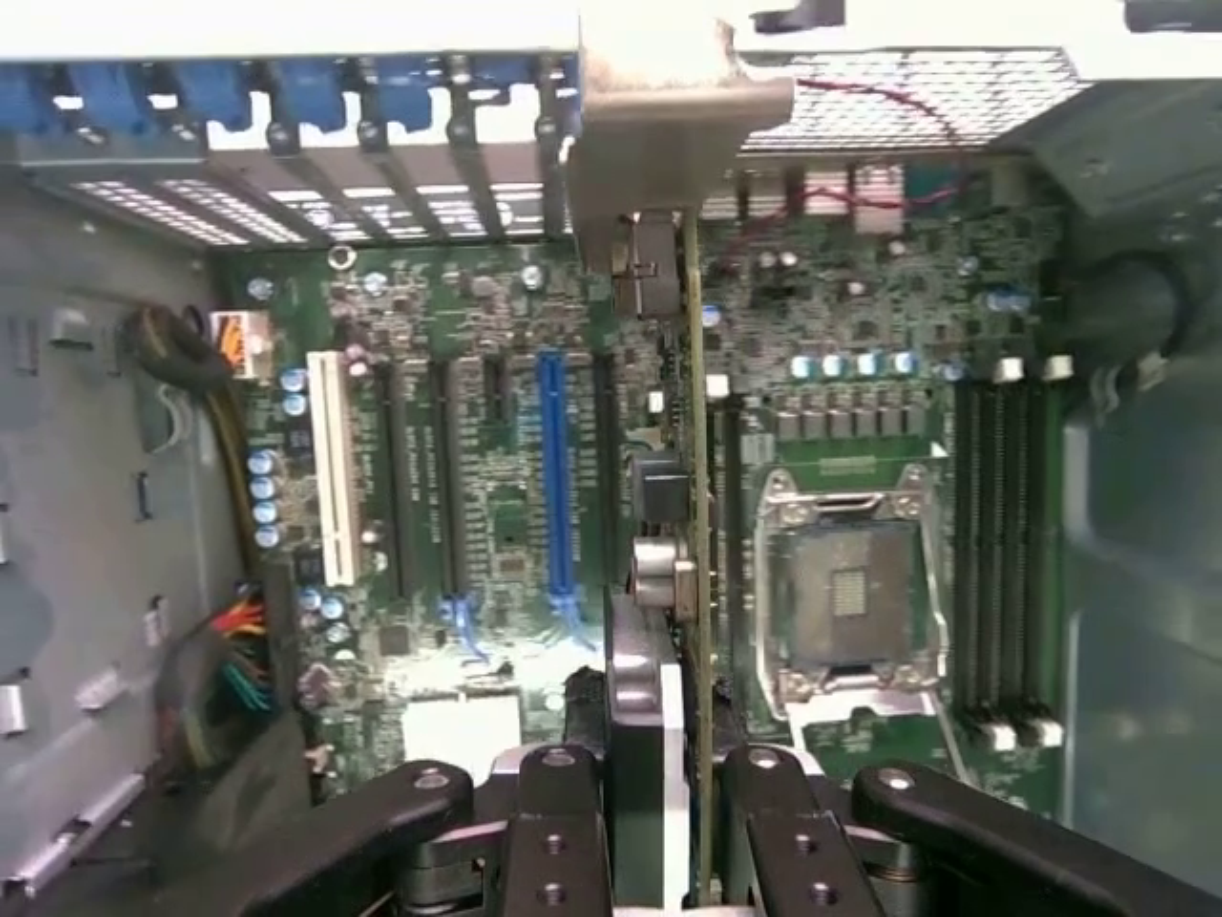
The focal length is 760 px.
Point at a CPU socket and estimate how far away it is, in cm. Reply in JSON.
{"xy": [850, 625], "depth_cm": 30.3}
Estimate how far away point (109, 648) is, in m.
0.204
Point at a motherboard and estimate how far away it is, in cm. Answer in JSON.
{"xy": [455, 405], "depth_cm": 28.5}
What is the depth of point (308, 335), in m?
0.279
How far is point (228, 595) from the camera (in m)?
0.271
